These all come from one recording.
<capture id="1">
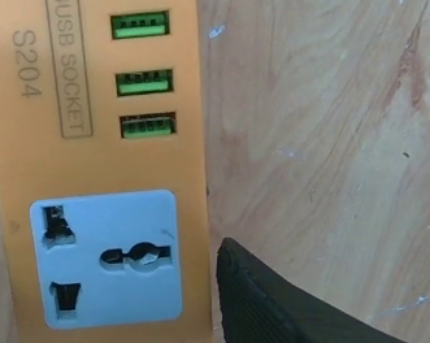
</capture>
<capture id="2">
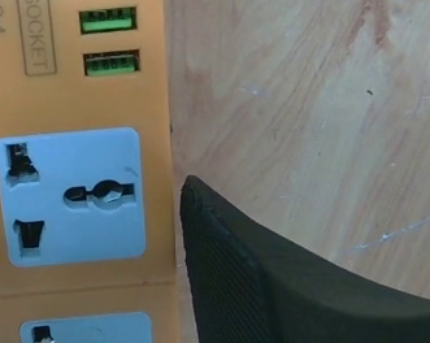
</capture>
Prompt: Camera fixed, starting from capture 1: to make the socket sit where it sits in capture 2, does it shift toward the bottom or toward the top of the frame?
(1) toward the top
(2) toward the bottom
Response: (1)

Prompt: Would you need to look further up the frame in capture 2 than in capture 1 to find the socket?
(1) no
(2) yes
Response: (2)

